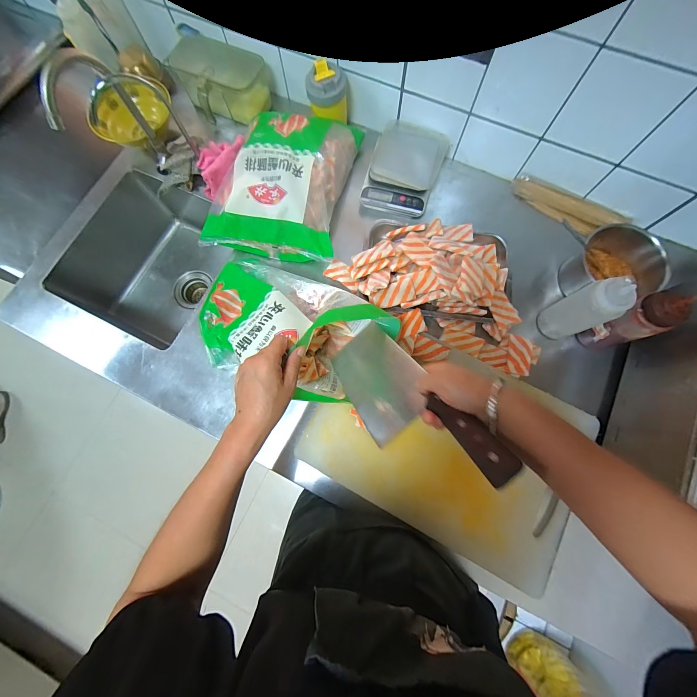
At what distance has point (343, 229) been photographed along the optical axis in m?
0.710

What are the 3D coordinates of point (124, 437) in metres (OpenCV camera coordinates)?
(-1.018, 0.405, 1.356)

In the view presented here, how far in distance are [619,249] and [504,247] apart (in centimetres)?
21.5

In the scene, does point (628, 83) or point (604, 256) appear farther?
point (604, 256)

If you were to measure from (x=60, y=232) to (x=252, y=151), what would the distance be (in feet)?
1.636

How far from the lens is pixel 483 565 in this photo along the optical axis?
19.36 inches

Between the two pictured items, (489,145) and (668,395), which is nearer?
(668,395)

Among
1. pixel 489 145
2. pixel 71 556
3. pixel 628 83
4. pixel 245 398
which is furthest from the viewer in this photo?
pixel 71 556

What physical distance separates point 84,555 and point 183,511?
1505 millimetres

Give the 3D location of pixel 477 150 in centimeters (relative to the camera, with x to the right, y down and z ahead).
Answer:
(28.8, -44.2, 66.6)

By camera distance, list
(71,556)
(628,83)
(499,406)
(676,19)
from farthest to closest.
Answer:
1. (71,556)
2. (628,83)
3. (676,19)
4. (499,406)

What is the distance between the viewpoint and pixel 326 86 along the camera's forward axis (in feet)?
2.052

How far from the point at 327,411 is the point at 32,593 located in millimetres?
1606

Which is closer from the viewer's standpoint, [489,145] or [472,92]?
[472,92]

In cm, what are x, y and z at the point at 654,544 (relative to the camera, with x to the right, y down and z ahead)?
(22.6, 14.5, 22.0)

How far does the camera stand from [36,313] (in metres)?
0.635

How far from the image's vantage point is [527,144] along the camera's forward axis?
608mm

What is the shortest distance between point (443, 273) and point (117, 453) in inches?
61.84

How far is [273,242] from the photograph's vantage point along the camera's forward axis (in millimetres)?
626

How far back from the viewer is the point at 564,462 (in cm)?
25.6

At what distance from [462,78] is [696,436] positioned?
69.1cm

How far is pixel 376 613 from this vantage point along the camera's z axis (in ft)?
0.910

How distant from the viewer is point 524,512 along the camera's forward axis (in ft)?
1.680
